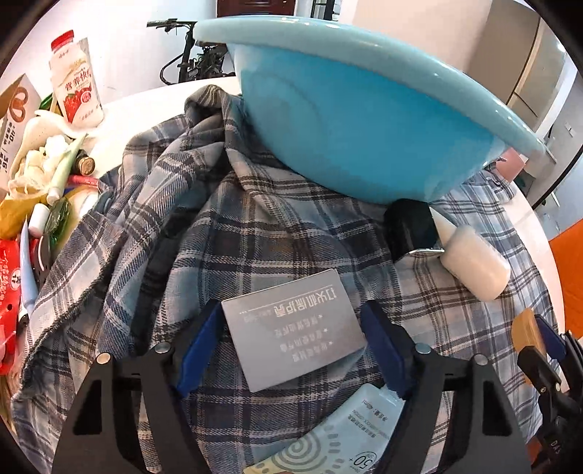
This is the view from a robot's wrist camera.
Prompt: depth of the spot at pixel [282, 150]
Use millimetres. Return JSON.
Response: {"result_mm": 147}

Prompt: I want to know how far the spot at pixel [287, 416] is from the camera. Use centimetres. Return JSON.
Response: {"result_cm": 9.0}

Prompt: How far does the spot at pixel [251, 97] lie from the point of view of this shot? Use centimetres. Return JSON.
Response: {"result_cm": 12.3}

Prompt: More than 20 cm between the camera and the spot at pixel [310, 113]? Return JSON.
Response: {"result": false}

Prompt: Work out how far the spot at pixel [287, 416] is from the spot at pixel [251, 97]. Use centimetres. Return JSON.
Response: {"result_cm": 18.8}

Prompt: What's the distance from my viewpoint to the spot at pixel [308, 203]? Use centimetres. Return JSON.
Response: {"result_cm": 15.1}

